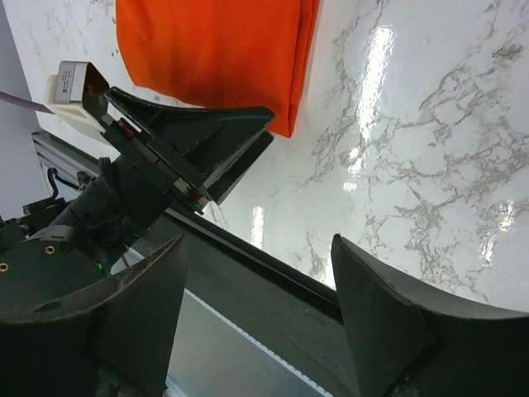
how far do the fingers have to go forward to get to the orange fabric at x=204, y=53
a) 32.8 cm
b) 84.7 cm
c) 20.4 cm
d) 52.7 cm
c) 20.4 cm
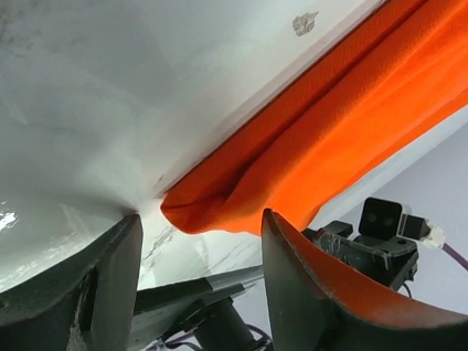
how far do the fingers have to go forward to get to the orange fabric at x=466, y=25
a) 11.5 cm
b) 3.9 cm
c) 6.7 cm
b) 3.9 cm
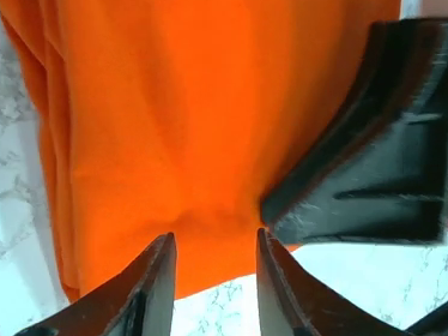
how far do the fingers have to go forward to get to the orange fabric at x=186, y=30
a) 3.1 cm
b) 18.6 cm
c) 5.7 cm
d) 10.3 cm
d) 10.3 cm
